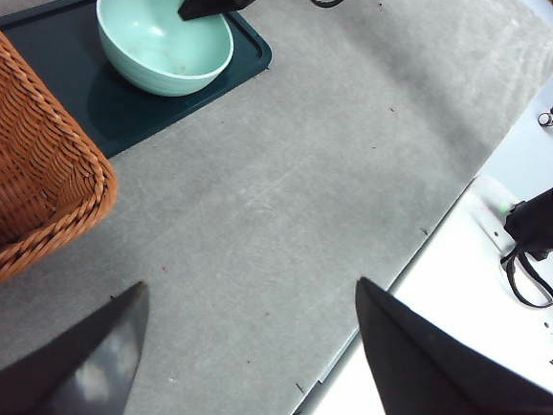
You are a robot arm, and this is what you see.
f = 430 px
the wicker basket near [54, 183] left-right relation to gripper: left
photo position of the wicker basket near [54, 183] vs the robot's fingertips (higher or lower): higher
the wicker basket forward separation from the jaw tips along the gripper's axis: 19.6 centimeters
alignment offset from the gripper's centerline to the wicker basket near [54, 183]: 14.8 centimeters left, then 3.8 centimeters down
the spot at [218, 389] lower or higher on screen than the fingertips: lower
